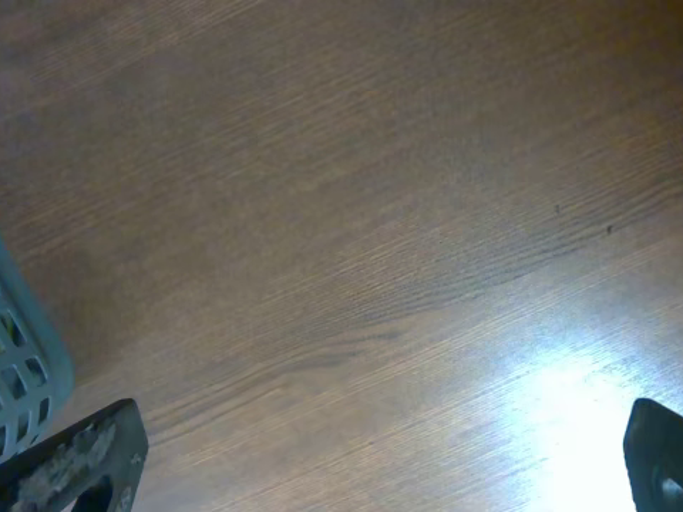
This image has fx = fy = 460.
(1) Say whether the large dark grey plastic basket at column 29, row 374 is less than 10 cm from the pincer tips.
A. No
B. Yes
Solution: A. No
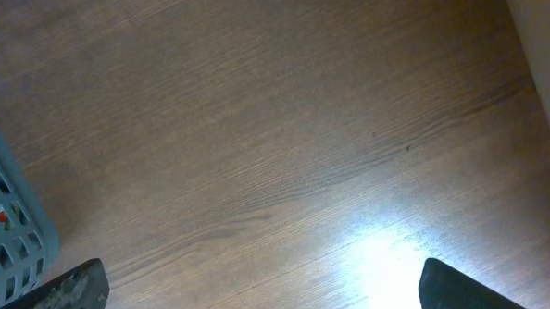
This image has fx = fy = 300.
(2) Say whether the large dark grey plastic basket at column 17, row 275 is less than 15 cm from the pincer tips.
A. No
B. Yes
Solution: A. No
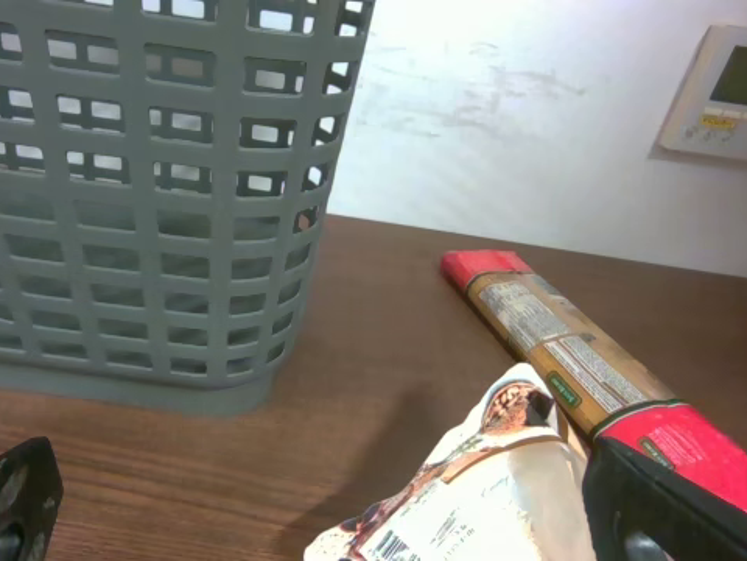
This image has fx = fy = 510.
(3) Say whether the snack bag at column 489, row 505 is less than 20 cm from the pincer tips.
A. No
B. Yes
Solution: B. Yes
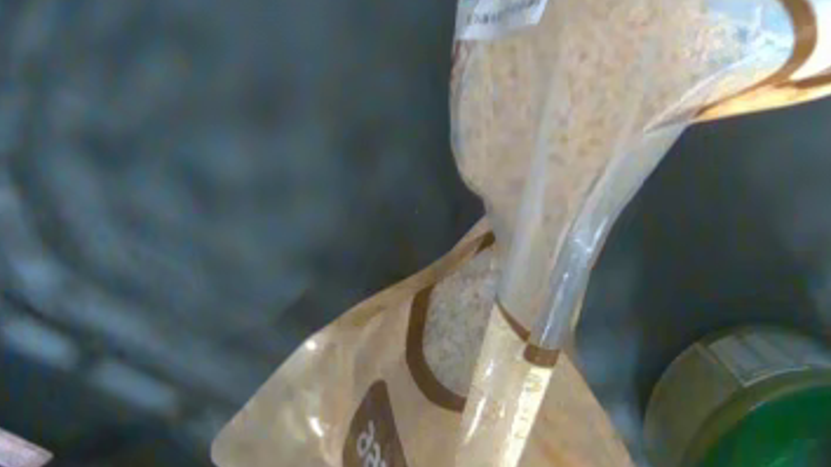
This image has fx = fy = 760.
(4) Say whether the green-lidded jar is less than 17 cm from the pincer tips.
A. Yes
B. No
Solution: A. Yes
